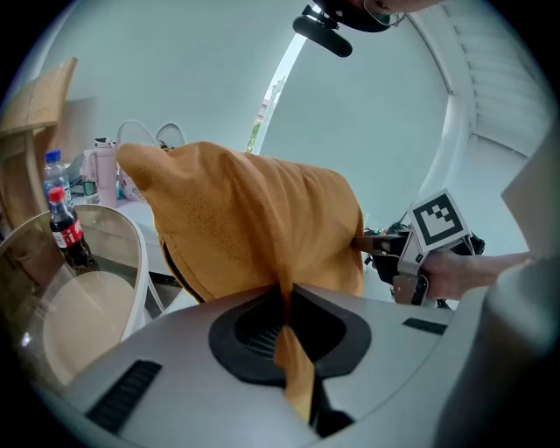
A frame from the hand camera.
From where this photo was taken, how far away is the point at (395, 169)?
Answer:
Approx. 74.4 cm
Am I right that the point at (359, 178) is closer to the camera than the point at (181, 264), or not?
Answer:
No
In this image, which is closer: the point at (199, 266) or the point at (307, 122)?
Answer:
The point at (199, 266)
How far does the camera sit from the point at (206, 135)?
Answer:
Approx. 47.0 cm
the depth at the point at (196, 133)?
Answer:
Approx. 44.9 cm
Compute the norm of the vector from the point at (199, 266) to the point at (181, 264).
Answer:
Approx. 1.7 cm
